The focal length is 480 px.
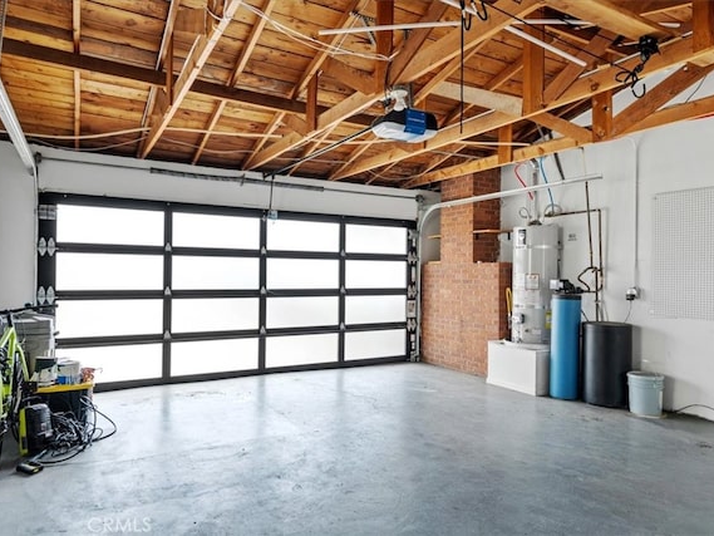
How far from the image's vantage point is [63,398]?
12.7ft

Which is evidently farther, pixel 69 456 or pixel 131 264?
pixel 131 264

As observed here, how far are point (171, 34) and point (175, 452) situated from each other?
3.33 meters

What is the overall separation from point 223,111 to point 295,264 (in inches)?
97.0

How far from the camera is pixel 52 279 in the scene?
5.35 meters

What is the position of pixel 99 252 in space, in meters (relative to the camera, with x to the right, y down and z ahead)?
(-3.05, -0.18, 5.62)

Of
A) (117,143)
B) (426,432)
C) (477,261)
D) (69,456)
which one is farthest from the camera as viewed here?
(477,261)

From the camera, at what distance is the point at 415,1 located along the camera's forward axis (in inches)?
155

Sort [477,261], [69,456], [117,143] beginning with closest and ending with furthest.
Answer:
[69,456] → [117,143] → [477,261]

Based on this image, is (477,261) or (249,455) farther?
(477,261)

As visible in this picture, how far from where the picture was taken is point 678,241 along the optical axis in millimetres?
5111

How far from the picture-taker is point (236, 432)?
13.9 ft

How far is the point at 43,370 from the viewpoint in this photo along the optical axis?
12.7 feet

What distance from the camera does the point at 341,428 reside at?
441cm

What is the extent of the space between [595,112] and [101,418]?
5537 mm

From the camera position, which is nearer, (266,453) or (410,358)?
(266,453)

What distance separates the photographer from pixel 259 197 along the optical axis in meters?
6.68

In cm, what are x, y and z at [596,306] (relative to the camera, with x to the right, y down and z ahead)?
(288, 47, 588)

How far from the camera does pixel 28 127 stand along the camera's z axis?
17.0ft

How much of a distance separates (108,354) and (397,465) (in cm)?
390

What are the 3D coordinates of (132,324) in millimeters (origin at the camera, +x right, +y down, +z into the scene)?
(-2754, 692, 5820)

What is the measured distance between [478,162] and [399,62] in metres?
2.92

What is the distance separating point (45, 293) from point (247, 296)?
7.76ft
